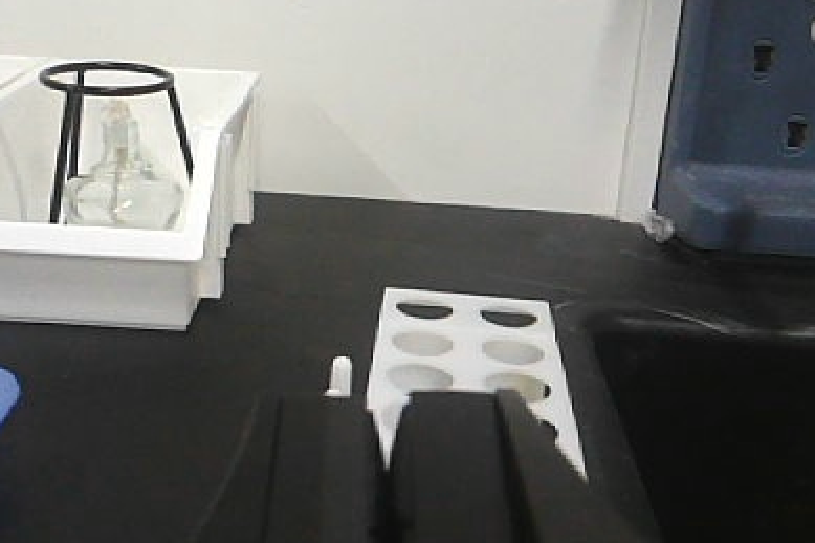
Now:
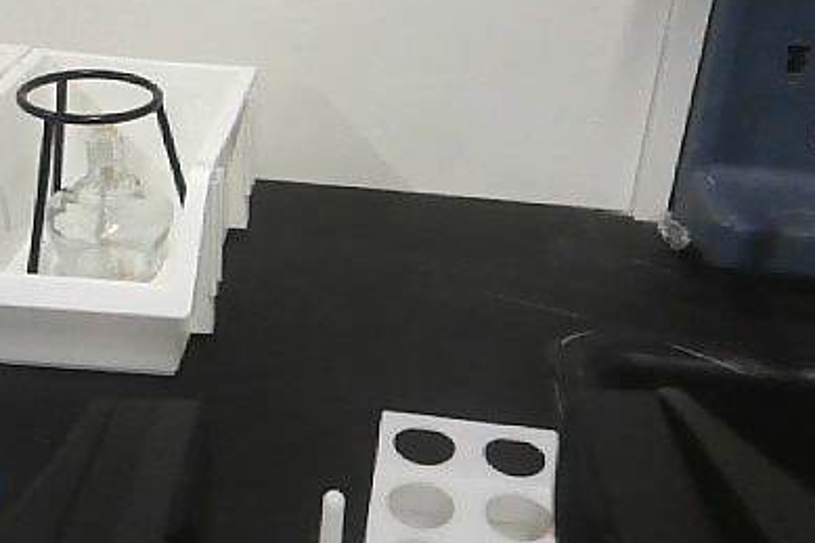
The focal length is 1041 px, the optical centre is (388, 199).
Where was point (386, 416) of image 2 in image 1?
[389, 291]
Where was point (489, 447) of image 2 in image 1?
[485, 311]
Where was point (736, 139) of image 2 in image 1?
[711, 137]
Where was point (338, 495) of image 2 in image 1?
[345, 360]
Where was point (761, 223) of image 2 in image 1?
[740, 205]
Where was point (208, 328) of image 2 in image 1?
[217, 292]
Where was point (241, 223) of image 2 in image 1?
[247, 218]
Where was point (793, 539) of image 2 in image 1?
on the gripper
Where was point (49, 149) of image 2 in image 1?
[69, 120]
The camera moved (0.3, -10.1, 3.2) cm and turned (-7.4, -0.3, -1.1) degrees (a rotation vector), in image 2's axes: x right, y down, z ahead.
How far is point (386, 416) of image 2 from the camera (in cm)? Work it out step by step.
Match in image 1: (389, 291)
Lens distortion: small
Without the rotation = (389, 291) rotated by (7.4, 0.3, 1.1) degrees = (394, 156)
Disparity in y = 156 - 416 = -260 px
Pixels from centre = 156 - 199 = -43 px
Depth = (focal length * move down - pixels from centre * move ahead) / disparity = (1041 * (-10.1) - (-43) * 3.2) / (-260) = (-10514.1 - (-137.6)) / (-260) = -10376.5 / (-260) = 39.9 cm
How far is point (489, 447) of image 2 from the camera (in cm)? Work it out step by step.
Match in image 1: (485, 311)
Lens distortion: small
Without the rotation = (485, 311) rotated by (7.4, 0.3, 1.1) degrees = (489, 178)
Disparity in y = 178 - 447 = -269 px
Pixels from centre = 178 - 199 = -21 px
Depth = (focal length * move down - pixels from centre * move ahead) / disparity = (1041 * (-10.1) - (-21) * 3.2) / (-269) = (-10514.1 - (-67.2)) / (-269) = -10446.9 / (-269) = 38.8 cm
